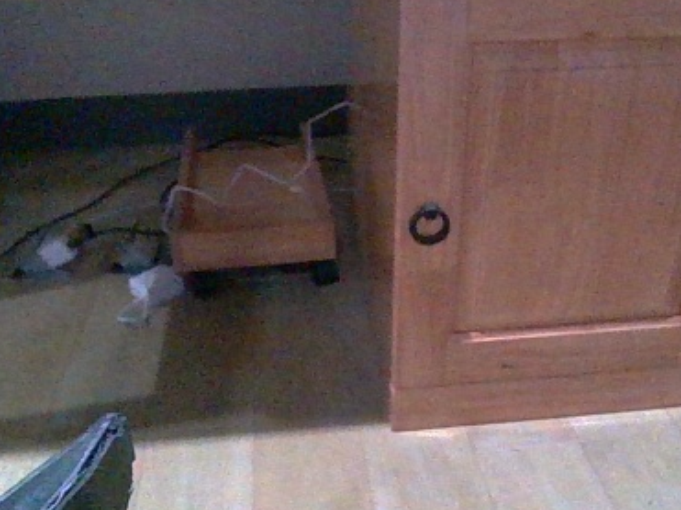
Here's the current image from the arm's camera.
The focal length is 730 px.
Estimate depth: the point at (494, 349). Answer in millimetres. 806 millimetres
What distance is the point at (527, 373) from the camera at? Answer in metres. 0.821 metres
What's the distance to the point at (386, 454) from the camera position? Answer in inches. 33.9 inches
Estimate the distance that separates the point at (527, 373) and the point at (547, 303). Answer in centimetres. 8.7 centimetres
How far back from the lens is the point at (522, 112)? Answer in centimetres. 70.5 centimetres
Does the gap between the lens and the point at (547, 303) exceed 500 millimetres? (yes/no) yes
